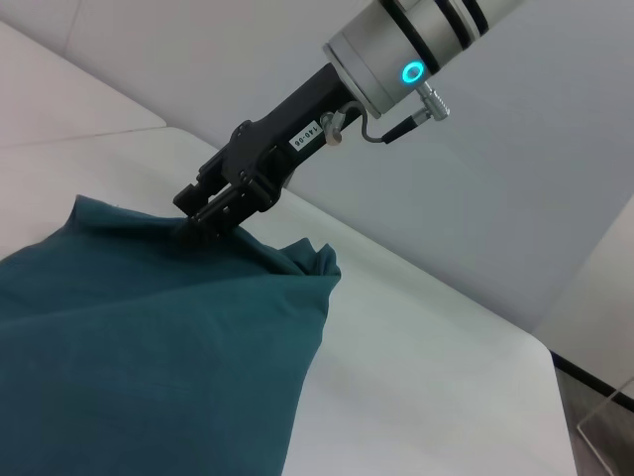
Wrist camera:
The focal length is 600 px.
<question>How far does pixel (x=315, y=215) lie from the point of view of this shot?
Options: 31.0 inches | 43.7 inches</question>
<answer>31.0 inches</answer>
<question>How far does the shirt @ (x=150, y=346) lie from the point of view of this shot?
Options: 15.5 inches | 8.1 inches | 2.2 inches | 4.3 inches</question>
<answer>15.5 inches</answer>
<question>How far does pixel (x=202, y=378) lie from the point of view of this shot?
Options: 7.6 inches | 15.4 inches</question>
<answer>15.4 inches</answer>
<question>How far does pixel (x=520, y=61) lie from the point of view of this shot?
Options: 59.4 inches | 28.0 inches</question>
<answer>28.0 inches</answer>
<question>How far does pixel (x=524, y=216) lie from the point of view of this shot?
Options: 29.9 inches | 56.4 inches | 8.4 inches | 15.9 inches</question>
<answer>29.9 inches</answer>
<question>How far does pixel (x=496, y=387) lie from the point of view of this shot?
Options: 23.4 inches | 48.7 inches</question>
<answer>23.4 inches</answer>
